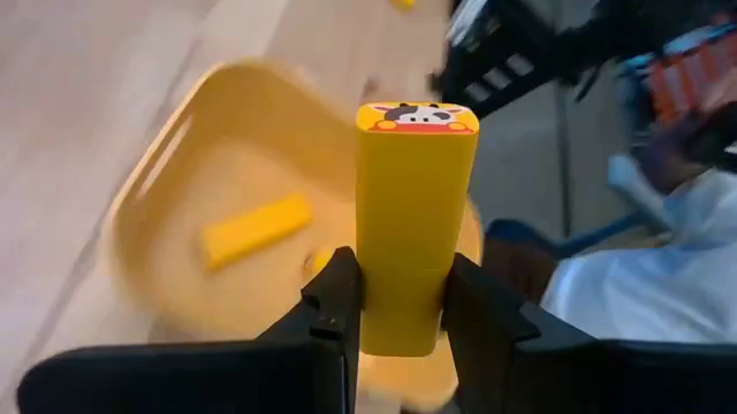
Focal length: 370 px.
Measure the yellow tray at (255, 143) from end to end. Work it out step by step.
Actual size ≈ 15.4 cm
Opposite edges: (165, 316), (320, 99)
Apparent size = √((320 - 165)² + (316 - 99)²) = 267 px
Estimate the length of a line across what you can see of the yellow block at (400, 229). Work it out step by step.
Actual size ≈ 2.3 cm
Opposite edges: (357, 229), (458, 229)
Apparent size = 458 - 357 = 101 px
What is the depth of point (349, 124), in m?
0.227
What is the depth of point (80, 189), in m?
0.207
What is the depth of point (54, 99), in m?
0.212
